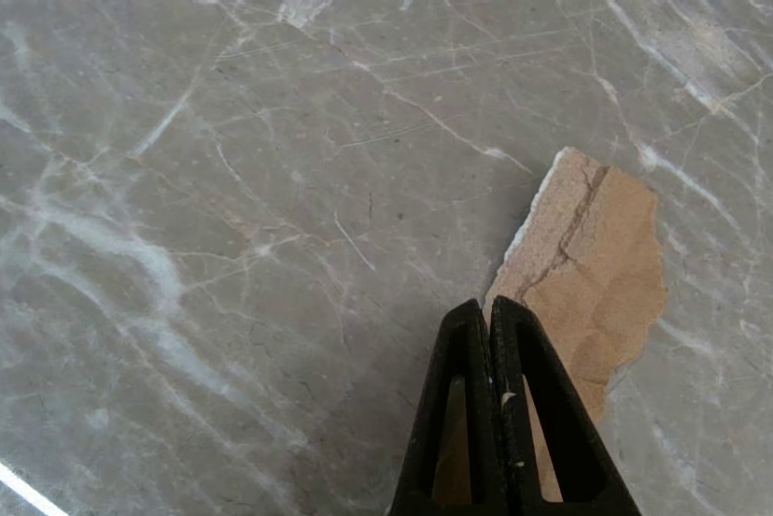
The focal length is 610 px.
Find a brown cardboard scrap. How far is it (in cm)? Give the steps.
Location: (589, 272)
Edge pixels: (510, 244), (655, 320)
Size in the image = √((655 - 510)² + (320 - 244)²) = 164 px
True size ≈ 3.7 cm
Depth = focal length · true size / size in the image = 610 · 3.7 / 164 = 13.8 cm
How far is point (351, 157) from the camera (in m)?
0.13
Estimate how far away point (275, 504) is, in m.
0.10
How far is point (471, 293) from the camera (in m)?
0.13
